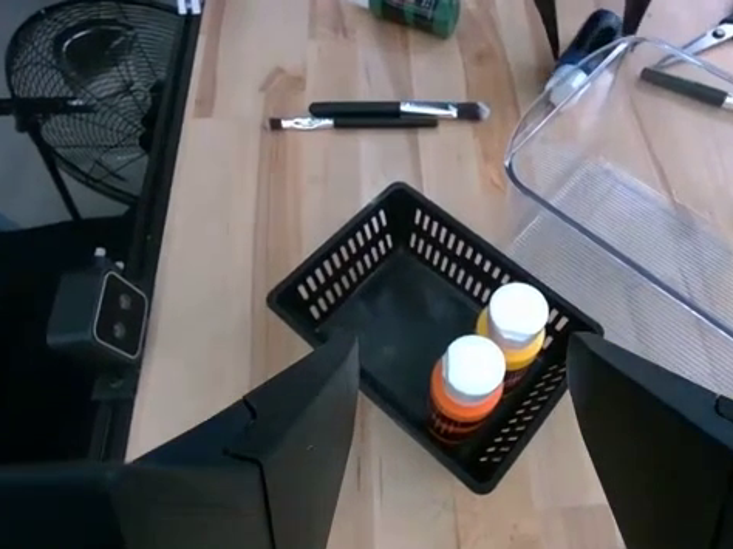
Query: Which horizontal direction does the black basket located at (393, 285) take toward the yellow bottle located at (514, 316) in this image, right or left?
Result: Right
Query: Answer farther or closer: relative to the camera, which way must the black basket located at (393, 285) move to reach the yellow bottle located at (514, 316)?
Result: Closer
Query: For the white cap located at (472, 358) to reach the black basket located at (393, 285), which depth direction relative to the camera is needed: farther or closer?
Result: Farther
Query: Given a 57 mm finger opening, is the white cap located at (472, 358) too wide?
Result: No
